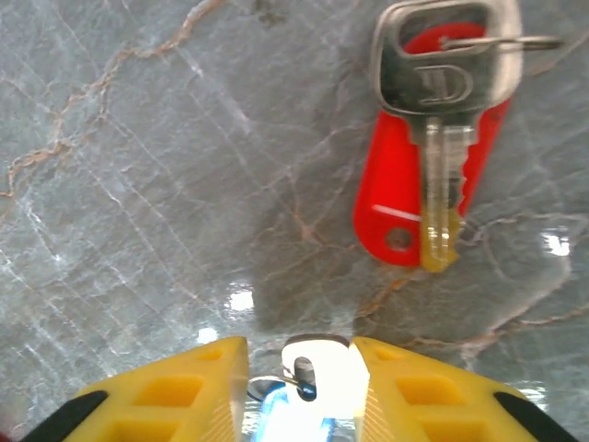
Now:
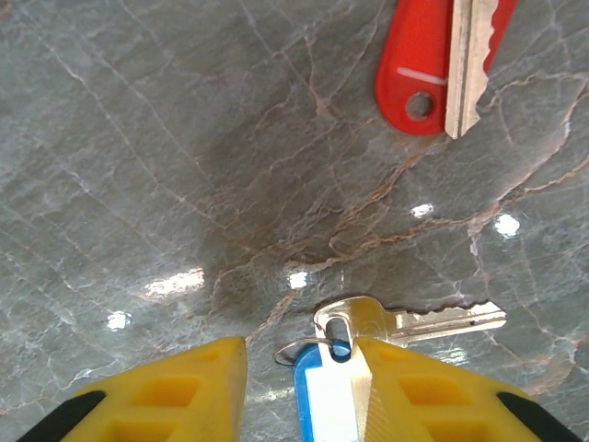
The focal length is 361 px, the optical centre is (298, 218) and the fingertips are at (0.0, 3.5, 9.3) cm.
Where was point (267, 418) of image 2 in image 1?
out of view
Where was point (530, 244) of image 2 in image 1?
[535, 376]
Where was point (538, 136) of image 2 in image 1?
[533, 272]
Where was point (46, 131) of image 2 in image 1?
[95, 236]
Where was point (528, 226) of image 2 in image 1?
[531, 358]
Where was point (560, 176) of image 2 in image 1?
[565, 313]
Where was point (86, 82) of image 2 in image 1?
[121, 203]
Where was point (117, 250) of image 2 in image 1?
[147, 329]
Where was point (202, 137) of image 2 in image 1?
[208, 250]
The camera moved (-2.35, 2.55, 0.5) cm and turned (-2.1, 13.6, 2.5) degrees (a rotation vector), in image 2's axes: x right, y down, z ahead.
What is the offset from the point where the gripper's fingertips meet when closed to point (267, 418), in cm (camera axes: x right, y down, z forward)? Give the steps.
Match in image 1: out of view, so can't triangulate
Depth by eye ≈ 11.8 cm
Right of the camera = (x - centre x) * depth / focal length = (267 - 298) * 11.8 / 361 = -1.0 cm
Down from the camera = (y - centre y) * depth / focal length = (418 - 218) * 11.8 / 361 = 6.5 cm
Offset = (right, down, depth) - fingertips = (-1.0, 6.5, 11.8) - (0.0, 3.5, 9.3) = (-1.0, 3.0, 2.5) cm
Between the fingers? no
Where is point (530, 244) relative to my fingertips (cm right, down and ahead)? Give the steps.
Match in image 1: (535, 376)
Lens distortion: small
Corrected for the turn = (535, 376) rotated by (2.1, -13.6, -2.5) degrees = (430, 336)
Shift in x = 430 - 530 = -100 px
Pixels from centre = 430 - 298 = 132 px
Depth = (focal length * move right - pixels from centre * move ahead) / shift = (361 * (-2.35) - 132 * 0.5) / (-100) = (-848.35 - 66) / (-100) = -914.35 / (-100) = 9.1 cm
Right of the camera = (x - centre x) * depth / focal length = (530 - 298) * 9.1 / 361 = 5.8 cm
Down from the camera = (y - centre y) * depth / focal length = (244 - 218) * 9.1 / 361 = 0.7 cm
Offset = (right, down, depth) - fingertips = (5.8, 0.7, 9.1) - (0.0, 3.5, 9.3) = (5.8, -2.8, -0.2) cm
Between the fingers? no
